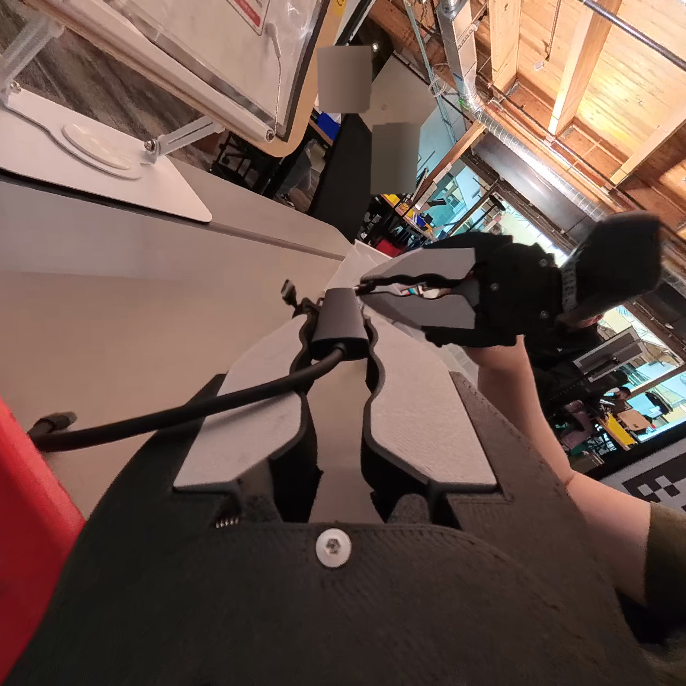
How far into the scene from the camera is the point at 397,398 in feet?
0.278

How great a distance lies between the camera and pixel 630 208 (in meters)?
4.647

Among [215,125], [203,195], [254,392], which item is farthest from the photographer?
[203,195]

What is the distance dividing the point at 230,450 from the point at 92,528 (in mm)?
27

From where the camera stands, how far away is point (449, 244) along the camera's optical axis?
23.9 cm

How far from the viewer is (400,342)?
4.22 inches

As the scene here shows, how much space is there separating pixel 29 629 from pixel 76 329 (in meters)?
0.181

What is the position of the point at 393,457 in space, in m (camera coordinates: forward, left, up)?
(0.069, -0.011, -0.026)

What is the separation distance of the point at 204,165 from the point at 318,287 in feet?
8.704

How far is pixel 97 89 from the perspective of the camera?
209.4cm

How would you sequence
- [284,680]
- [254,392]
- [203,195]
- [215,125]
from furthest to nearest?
[203,195]
[215,125]
[254,392]
[284,680]

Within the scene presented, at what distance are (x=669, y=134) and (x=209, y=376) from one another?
5060 millimetres

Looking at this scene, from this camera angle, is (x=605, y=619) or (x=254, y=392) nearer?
(x=605, y=619)

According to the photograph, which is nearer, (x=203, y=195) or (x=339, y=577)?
(x=339, y=577)

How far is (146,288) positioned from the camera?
0.845ft

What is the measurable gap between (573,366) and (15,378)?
2.232 m

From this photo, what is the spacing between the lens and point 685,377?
4956 mm

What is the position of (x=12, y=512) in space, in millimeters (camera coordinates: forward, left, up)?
(65, 71, -36)

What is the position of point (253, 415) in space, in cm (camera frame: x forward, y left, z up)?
(7.9, 2.4, -1.9)

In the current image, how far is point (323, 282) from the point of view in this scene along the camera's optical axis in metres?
0.547

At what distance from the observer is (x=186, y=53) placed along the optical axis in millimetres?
251

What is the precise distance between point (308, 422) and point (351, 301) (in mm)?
74
